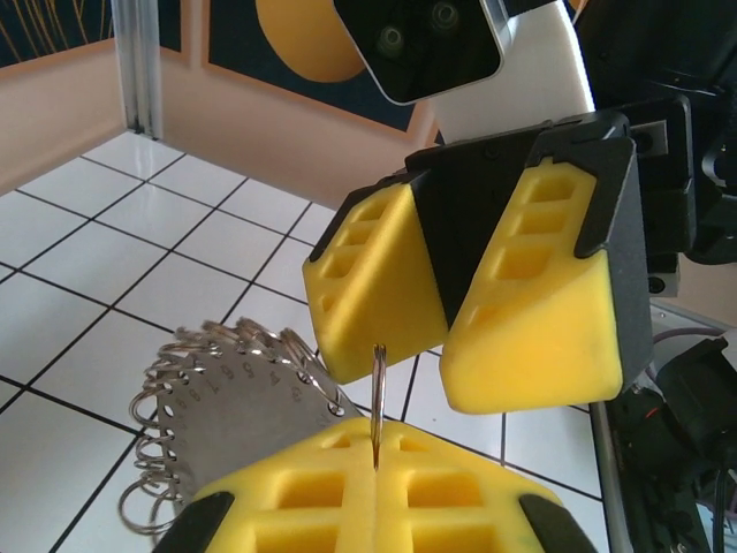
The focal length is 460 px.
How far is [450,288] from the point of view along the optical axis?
0.533 ft

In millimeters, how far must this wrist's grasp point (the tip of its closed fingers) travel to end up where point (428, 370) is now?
398

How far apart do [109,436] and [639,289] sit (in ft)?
1.24

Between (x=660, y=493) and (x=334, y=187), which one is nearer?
(x=660, y=493)

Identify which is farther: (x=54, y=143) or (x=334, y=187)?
(x=334, y=187)

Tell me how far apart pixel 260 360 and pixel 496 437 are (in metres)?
0.37

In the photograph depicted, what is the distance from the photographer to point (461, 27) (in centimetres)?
12.6

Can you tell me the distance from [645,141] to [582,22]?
0.09 meters

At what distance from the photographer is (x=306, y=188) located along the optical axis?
0.74 m

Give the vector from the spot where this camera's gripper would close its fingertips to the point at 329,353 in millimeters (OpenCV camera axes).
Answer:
(-10, -16, 19)

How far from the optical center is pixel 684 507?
16.54 inches

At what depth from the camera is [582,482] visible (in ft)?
1.41

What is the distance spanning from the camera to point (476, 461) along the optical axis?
7.3 centimetres

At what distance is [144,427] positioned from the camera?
0.36 meters

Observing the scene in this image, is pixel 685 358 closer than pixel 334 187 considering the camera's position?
Yes

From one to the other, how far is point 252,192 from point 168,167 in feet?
0.40

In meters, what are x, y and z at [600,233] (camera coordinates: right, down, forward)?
(0.046, -0.009, 0.090)

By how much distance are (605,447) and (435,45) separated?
1.514 ft

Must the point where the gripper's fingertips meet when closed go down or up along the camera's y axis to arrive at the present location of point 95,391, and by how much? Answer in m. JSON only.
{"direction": "down", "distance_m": 0.059}

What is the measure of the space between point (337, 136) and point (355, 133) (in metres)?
0.03

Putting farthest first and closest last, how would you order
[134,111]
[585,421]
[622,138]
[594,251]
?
[134,111] > [585,421] > [622,138] > [594,251]

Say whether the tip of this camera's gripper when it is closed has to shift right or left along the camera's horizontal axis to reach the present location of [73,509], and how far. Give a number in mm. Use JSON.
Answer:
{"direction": "left", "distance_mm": 203}

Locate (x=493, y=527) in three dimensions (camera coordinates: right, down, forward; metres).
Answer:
(0.016, 0.032, 0.058)

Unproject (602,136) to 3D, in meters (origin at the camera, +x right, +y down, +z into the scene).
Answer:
(0.060, -0.036, 0.114)

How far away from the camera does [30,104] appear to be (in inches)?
21.33

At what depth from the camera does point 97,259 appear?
477mm

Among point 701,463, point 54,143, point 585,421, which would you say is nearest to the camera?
point 701,463
